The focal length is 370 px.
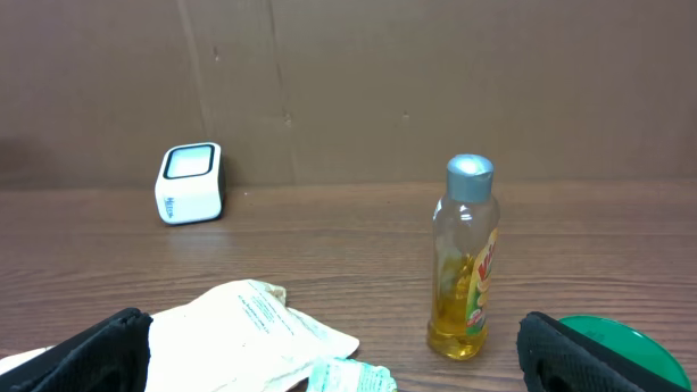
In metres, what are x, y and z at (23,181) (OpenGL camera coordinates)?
(-0.666, 0.030, -0.737)

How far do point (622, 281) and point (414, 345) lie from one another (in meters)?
0.229

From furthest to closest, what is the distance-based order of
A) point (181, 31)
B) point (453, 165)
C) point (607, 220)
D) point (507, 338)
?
point (181, 31) → point (607, 220) → point (507, 338) → point (453, 165)

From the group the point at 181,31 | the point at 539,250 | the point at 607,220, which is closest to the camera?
the point at 539,250

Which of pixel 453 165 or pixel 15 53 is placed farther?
pixel 15 53

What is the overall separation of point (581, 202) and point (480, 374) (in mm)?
350

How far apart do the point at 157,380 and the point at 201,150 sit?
1.282 feet

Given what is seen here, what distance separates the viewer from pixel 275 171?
648mm

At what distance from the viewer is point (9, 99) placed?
65.9 cm

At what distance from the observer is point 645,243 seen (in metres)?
0.426

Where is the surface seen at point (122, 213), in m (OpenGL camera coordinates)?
(-0.376, -0.028, -0.603)

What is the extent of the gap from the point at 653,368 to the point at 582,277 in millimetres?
203

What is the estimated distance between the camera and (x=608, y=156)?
56.4 cm

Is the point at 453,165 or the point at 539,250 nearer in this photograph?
the point at 453,165

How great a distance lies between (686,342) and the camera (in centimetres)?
30.4

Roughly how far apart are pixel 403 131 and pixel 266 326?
387 millimetres

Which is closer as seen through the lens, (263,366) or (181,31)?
(263,366)

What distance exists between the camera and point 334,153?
61.9 cm

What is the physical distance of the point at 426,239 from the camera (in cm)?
46.7

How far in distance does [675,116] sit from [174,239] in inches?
28.88

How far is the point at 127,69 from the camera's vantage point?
1.978 ft

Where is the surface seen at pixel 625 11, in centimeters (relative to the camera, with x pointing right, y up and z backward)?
(36.2, 24.0, -48.1)

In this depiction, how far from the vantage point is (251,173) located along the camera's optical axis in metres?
0.657
